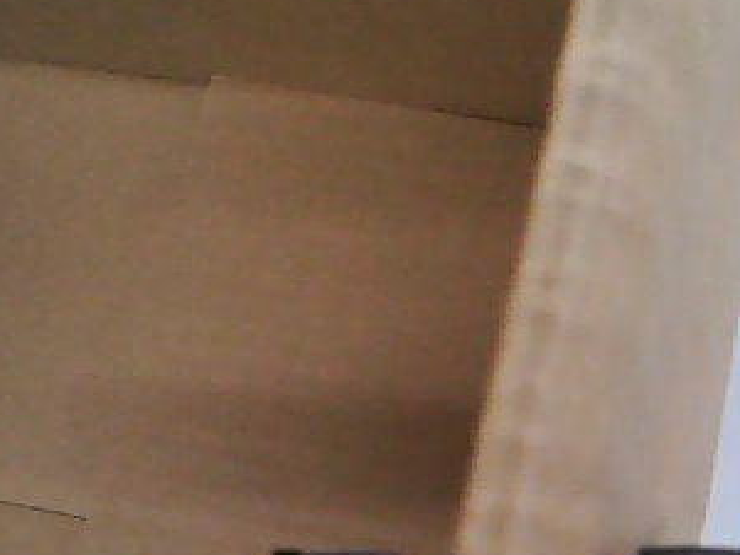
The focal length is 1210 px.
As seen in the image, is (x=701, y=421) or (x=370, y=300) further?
(x=370, y=300)

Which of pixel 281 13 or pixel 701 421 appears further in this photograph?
pixel 281 13

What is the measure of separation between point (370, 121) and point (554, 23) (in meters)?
0.078

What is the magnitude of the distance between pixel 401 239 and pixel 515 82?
0.180 ft

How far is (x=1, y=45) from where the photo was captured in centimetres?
36.7

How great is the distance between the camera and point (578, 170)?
0.088m

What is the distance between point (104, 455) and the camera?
335mm

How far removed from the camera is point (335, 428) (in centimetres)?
32.6

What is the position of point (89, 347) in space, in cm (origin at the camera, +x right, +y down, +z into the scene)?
(-7.7, 1.9, 34.8)

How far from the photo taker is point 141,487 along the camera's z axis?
330mm

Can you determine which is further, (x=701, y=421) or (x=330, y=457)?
(x=330, y=457)

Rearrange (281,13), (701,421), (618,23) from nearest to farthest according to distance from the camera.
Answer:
1. (618,23)
2. (701,421)
3. (281,13)

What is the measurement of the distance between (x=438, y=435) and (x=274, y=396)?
4.5 cm

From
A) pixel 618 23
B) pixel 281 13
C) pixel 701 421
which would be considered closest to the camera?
pixel 618 23

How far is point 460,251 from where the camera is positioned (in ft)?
1.121

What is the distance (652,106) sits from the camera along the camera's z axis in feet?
0.305

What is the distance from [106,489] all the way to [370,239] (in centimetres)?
9.7

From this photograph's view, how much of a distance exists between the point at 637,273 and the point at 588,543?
22 mm

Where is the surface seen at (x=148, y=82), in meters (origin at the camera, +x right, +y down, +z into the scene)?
(-0.063, -0.056, 0.362)

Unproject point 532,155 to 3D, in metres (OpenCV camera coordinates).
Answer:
(0.046, -0.035, 0.346)

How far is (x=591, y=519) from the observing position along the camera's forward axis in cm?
8.5

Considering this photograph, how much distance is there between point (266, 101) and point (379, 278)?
6.1 centimetres

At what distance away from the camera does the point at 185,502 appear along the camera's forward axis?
0.325 meters
